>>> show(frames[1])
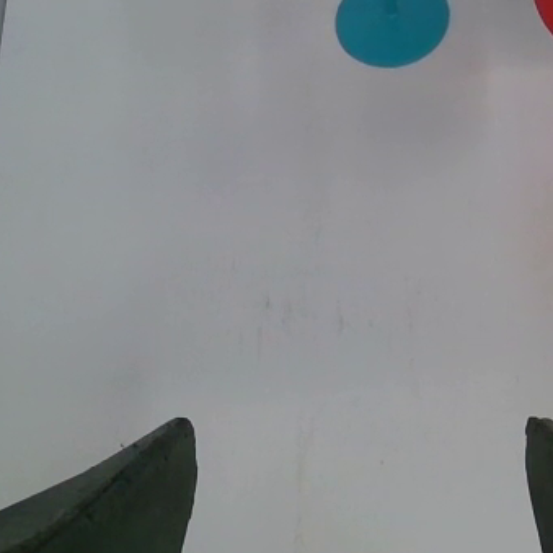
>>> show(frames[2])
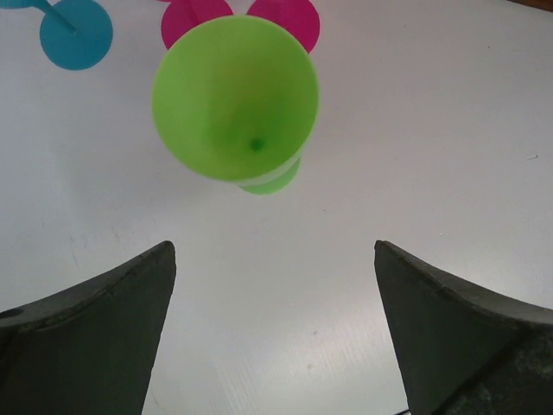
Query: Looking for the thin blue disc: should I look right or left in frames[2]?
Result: Left.
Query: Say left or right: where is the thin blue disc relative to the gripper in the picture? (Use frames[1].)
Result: Right.
